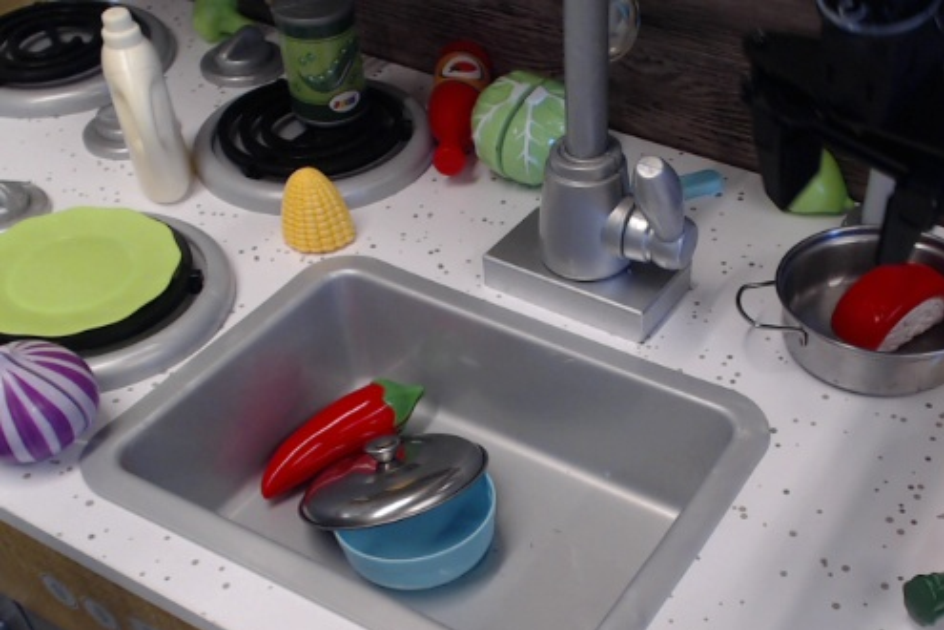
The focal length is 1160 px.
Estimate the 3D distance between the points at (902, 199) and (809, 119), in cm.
4.9
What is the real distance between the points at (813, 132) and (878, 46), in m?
0.065
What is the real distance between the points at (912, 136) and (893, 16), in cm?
5.0
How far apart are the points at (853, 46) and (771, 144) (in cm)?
6.7
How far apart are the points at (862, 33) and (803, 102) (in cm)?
7.2
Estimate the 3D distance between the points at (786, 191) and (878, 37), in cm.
11.2
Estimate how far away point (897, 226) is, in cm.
43.1
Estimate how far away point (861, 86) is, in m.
0.394
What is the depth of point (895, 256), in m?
0.447
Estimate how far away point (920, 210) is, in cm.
41.6
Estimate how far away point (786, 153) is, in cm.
45.1
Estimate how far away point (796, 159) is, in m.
0.462
